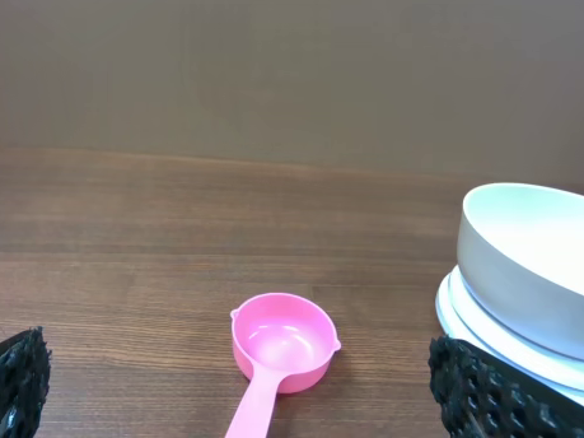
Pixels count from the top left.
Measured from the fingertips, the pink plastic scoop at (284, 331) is 23.5 centimeters away.
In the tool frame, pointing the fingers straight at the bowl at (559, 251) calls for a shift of 27.8 centimeters right and 12.2 centimeters down.
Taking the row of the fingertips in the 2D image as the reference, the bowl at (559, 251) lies above it.
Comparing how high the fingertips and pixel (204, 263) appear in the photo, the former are lower.
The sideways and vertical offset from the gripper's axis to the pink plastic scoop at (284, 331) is 2.7 centimeters right and 15.4 centimeters down.
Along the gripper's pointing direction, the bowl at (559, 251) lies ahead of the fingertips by 24.3 centimeters.
